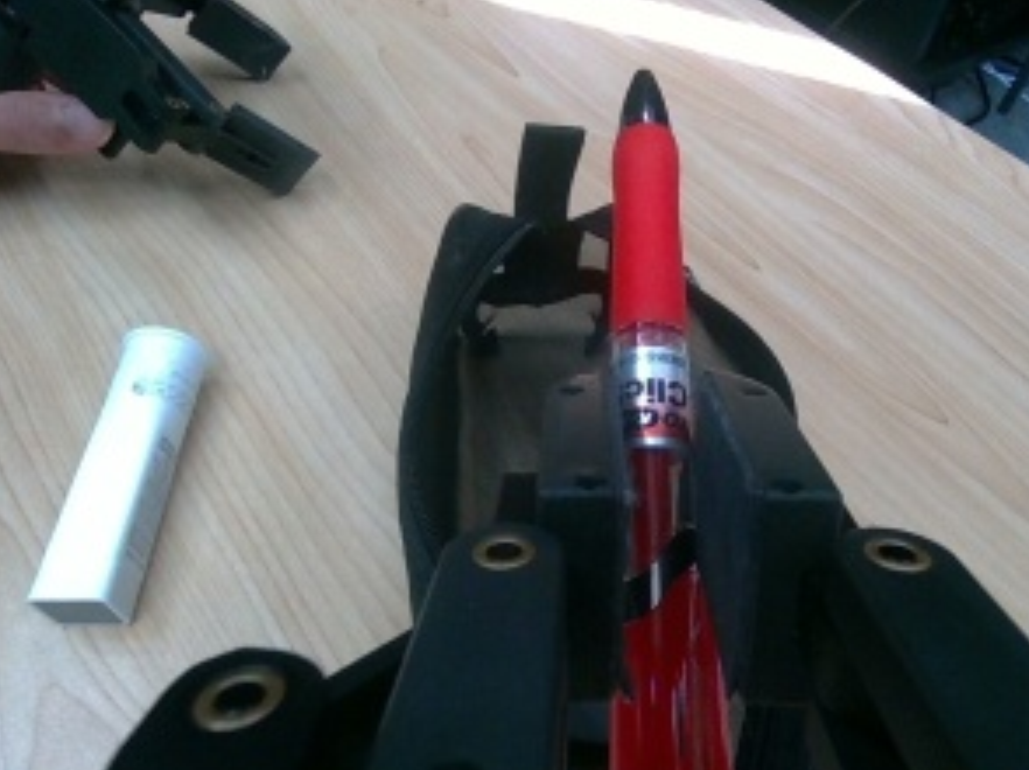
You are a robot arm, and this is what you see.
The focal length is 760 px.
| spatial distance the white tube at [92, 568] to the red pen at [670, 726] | 17 centimetres |
